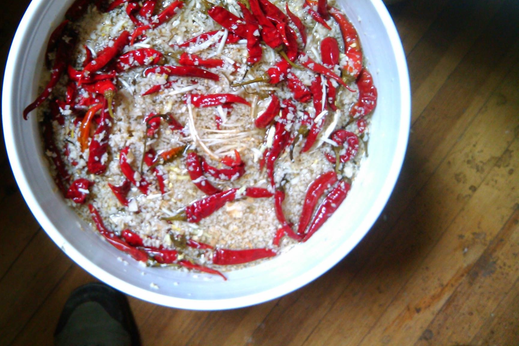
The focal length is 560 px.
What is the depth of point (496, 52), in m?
0.54
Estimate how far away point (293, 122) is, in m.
0.45
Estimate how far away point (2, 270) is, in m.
0.55
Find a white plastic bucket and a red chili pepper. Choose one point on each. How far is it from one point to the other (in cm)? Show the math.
White plastic bucket: pixel (380, 125), depth: about 43.4 cm
Red chili pepper: pixel (215, 204), depth: about 45.3 cm
Gap across the image: about 14.3 cm
Depth gap = 45.3 - 43.4 = 1.9 cm
Straight-line distance = sqrt(gap across the image^2 + depth gap^2) = sqrt(14.3^2 + 1.9^2) = 14.4 cm
